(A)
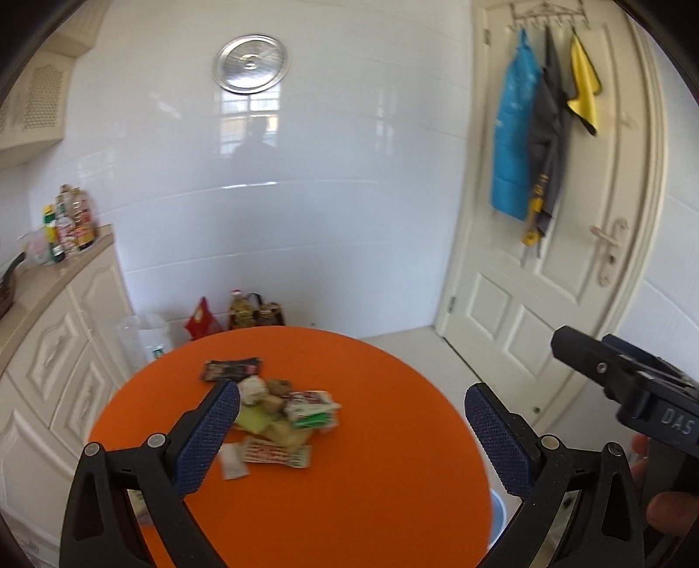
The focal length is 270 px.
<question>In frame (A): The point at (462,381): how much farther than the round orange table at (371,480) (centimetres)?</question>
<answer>110.1 centimeters</answer>
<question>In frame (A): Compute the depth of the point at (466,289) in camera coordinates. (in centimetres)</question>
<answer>150.9 centimeters</answer>
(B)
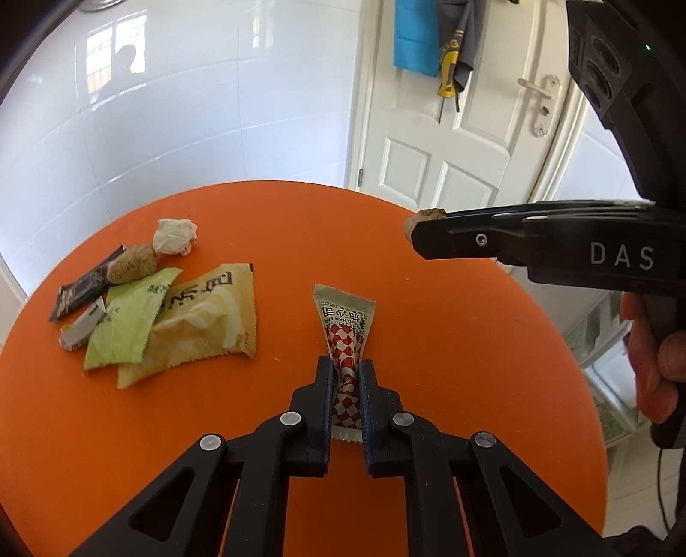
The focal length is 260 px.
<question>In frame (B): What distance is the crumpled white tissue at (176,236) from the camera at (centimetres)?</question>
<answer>18.4 centimeters</answer>
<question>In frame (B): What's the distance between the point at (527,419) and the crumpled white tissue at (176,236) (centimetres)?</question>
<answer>29.2 centimeters</answer>
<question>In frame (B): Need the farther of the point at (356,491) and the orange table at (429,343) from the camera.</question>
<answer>the orange table at (429,343)</answer>
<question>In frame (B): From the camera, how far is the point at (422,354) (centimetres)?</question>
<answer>16.1 centimeters</answer>
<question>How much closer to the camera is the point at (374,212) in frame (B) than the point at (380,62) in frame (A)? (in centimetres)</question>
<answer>67.7 centimeters</answer>
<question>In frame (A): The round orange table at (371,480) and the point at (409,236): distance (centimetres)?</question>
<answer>135.0 centimeters</answer>
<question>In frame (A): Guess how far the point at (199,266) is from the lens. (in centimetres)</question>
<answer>117.0 centimeters</answer>
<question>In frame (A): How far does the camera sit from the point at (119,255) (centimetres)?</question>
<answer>98.1 centimeters</answer>
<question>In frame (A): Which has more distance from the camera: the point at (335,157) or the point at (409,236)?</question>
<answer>the point at (409,236)</answer>
